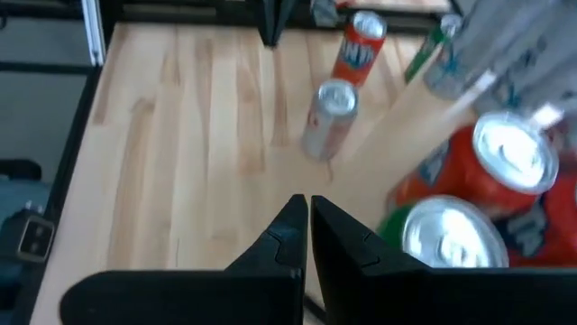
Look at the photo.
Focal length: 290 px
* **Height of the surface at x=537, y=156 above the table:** 0.266 m
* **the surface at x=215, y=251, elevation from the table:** 0.000 m
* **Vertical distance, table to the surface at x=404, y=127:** 0.145 m
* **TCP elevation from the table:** 0.302 m
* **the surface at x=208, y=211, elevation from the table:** 0.000 m
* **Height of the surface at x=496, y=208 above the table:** 0.249 m
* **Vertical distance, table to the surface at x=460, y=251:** 0.267 m
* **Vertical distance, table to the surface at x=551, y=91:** 0.218 m
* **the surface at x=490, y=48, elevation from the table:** 0.226 m
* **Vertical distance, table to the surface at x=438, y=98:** 0.145 m
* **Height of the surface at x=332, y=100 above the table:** 0.120 m
